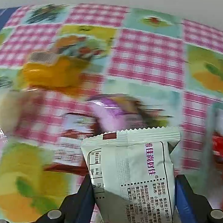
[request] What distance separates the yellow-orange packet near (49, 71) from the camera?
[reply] ~24.5 cm.
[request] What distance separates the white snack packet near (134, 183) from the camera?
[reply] ~10.2 cm.
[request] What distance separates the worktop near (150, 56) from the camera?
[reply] ~30.6 cm.
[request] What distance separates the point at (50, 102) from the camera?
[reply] ~26.6 cm.
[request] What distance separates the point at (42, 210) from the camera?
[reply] ~19.1 cm.
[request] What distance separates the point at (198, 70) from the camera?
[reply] ~29.2 cm.
